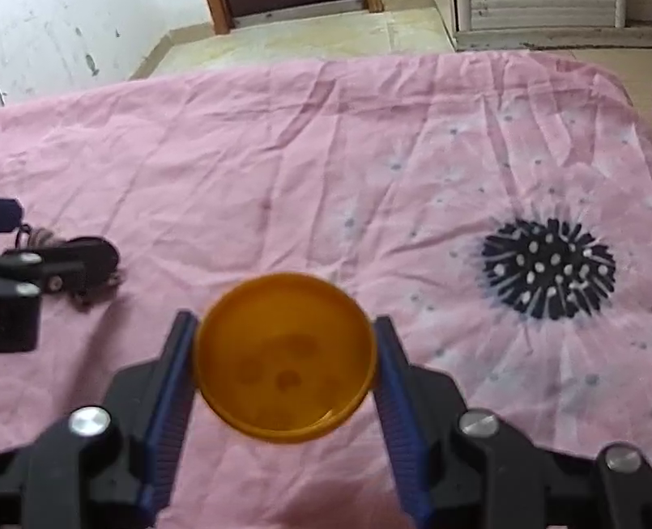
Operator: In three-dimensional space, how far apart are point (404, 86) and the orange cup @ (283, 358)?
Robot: 0.199m
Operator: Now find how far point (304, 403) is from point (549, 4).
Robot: 2.130m
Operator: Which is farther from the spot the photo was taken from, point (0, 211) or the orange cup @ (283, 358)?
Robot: Point (0, 211)
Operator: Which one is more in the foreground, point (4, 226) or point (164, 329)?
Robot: Point (164, 329)
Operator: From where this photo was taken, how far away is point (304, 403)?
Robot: 0.113m
